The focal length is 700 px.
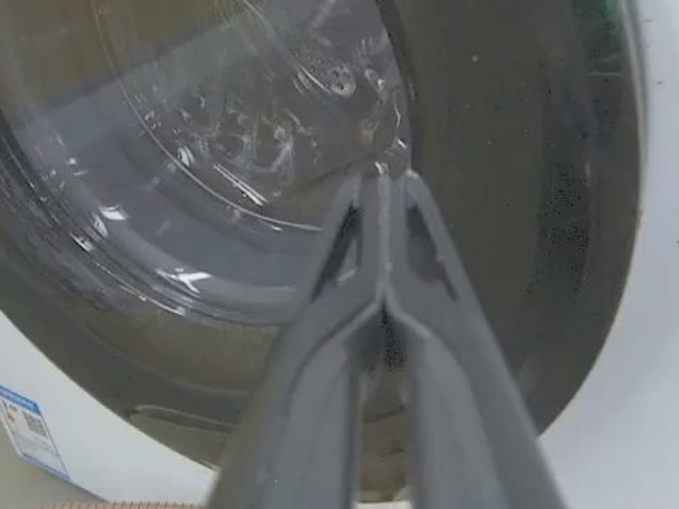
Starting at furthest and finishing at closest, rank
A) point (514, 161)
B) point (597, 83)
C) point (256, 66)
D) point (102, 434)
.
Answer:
1. point (102, 434)
2. point (256, 66)
3. point (514, 161)
4. point (597, 83)

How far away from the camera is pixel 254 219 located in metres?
0.459

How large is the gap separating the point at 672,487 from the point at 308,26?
30.8 cm

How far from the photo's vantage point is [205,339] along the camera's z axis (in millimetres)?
453

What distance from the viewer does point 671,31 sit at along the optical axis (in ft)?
0.787

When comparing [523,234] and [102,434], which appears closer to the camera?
[523,234]

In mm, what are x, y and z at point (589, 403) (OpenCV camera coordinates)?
(128, 76, 359)

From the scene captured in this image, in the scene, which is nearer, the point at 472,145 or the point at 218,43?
the point at 472,145

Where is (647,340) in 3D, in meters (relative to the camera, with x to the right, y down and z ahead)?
(0.143, 0.040, 0.321)

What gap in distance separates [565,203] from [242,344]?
0.245 meters

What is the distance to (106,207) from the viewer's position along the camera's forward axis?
1.617ft

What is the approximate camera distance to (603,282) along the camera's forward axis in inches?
10.72

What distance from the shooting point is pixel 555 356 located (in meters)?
0.304

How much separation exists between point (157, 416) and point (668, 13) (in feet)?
1.327

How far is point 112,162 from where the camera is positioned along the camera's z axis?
18.96 inches

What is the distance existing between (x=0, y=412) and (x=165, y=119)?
0.427 meters

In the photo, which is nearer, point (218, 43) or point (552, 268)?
point (552, 268)

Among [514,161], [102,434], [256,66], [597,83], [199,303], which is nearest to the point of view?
[597,83]

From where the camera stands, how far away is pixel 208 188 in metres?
0.466

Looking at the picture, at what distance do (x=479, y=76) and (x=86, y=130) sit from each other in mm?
316

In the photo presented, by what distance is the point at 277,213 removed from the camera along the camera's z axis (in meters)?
0.448

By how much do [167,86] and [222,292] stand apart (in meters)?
0.139

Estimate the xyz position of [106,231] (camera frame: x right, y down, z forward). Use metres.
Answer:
(-0.163, -0.016, 0.493)
